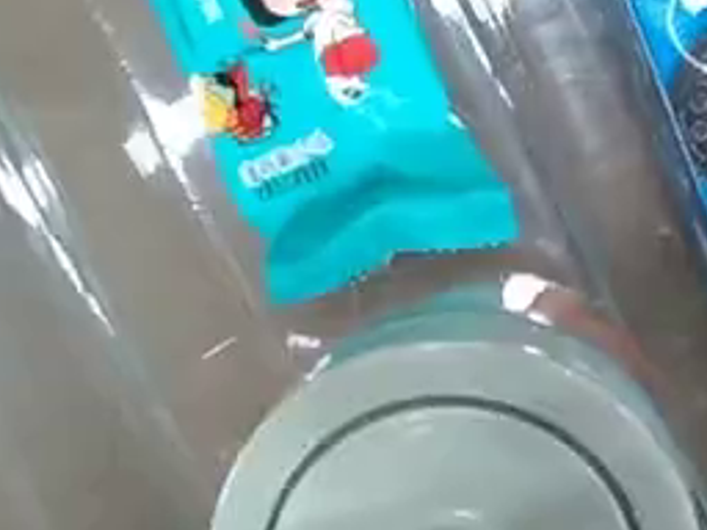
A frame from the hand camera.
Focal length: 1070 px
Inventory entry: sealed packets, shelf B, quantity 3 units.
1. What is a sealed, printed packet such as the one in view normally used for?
It is normally used to hold and protect a product, such as a snack, until it is opened.
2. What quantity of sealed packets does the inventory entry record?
3 units
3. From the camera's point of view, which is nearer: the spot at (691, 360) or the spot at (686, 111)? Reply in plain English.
Looking at the spot at (691, 360) and the spot at (686, 111), what sits nearer the lens is the spot at (686, 111).
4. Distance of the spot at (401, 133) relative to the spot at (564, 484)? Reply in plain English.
The actual distance between the spot at (564, 484) and the spot at (401, 133) is close to 0.080 metres.
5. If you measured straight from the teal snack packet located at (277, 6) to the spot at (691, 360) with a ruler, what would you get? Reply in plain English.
The vector from the teal snack packet located at (277, 6) to the spot at (691, 360) has a length of 0.188 metres.
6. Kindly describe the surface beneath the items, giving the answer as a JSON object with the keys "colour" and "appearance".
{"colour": "greyish brown", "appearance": "shiny, with bright reflections"}
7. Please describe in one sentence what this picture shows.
The picture shows a teal packet with cartoon-style artwork lying near a pale, round object with a dark ring, with part of a blue item visible at the upper right.
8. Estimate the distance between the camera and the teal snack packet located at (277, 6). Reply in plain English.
The picture puts the teal snack packet located at (277, 6) at a depth of 0.207 metres.
